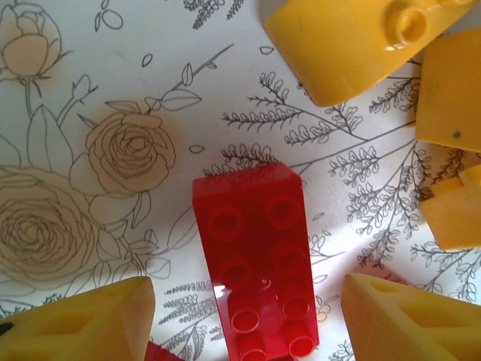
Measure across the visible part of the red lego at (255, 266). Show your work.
True span ≈ 3.1 cm
Edge pixels: (210, 276), (309, 256)
Span in the image = √((309 - 210)² + (276 - 256)²) = 101 px
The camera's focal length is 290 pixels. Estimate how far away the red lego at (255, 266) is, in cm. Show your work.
Distance from the camera = focal length · true span / span in the image = 290 · 3.1 / 101 = 8.9 cm
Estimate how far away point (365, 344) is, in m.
0.078
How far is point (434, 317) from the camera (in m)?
0.070
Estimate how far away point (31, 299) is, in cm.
10.1
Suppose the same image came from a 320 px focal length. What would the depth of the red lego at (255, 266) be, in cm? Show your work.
Distance from the camera = focal length · true span / span in the image = 320 · 3.1 / 101 = 9.8 cm
